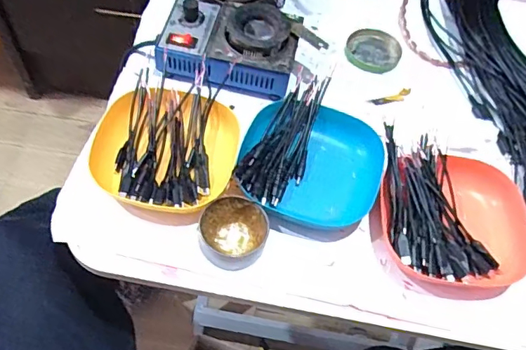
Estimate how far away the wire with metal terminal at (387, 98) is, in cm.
55.4
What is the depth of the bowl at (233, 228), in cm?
44.6
